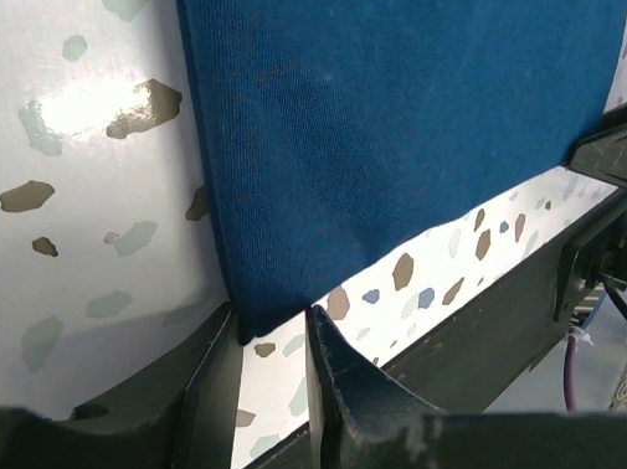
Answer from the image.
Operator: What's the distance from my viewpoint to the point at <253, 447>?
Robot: 0.185m
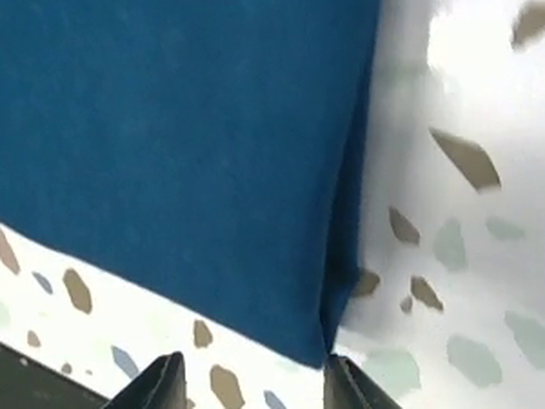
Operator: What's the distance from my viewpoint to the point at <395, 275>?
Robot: 0.179m
